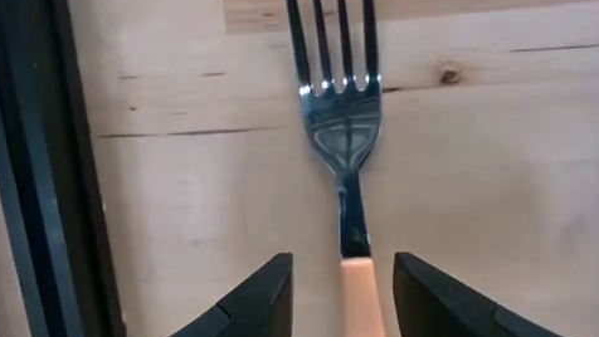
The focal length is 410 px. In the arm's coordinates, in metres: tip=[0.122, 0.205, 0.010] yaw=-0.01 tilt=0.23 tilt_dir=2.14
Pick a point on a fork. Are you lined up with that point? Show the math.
Fork: pixel (344, 122)
Spot straight below the gripper: (350, 255)
Offset right in the picture ≈ -0.002 m
Offset up in the picture ≈ 0.040 m
Picture right, in the arm's axes = (cos(yaw), sin(yaw)) = (cos(-0.01), sin(-0.01)) = (1.000, -0.010)
Picture up, in the arm's axes = (-sin(yaw), cos(yaw)) = (0.010, 1.000)
Move = offset right × picture right + offset up × picture up = -0.002 × (1.000, -0.010) + 0.040 × (0.010, 1.000) = (-0.002, 0.040) m
Target = tip + move = (0.122, 0.205) + (-0.002, 0.040) = (0.120, 0.245) m
Distance to move = √((-0.002)² + 0.040²) = 0.040 m
Lined up (within 0.02 m)? 0.040 ≥ 0.02, so no
